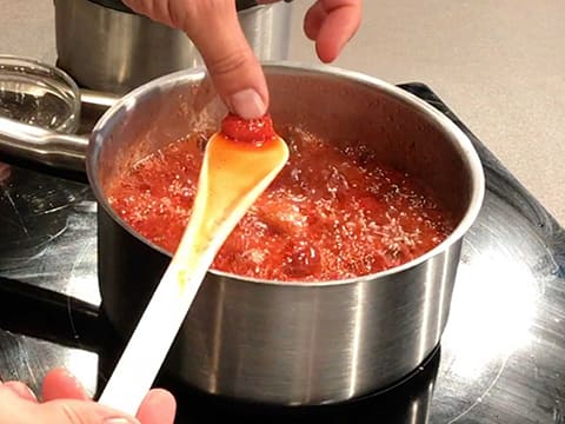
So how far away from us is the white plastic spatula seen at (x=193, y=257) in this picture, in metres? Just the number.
0.656
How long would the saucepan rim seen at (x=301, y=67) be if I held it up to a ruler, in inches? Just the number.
7.1
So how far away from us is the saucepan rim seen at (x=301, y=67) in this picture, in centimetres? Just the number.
78.8
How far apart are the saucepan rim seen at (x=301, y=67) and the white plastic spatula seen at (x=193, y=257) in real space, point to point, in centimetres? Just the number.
16.6
